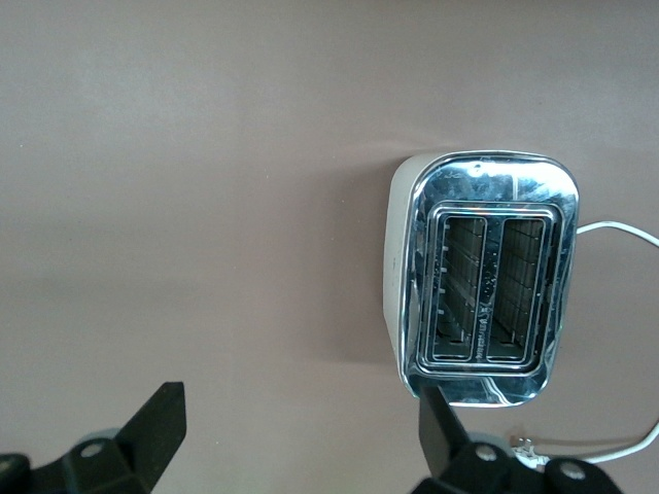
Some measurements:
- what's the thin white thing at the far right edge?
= a white cable
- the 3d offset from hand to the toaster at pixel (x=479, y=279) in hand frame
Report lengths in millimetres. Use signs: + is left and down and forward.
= [-148, -8, +203]
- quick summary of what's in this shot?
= A white toaster with a shiny metal top sits on a plain greyish-beige surface with a white cable beside it, and two black gripper fingers show at the bottom edge.
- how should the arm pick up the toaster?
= grip the outer sides, keep out of the slots
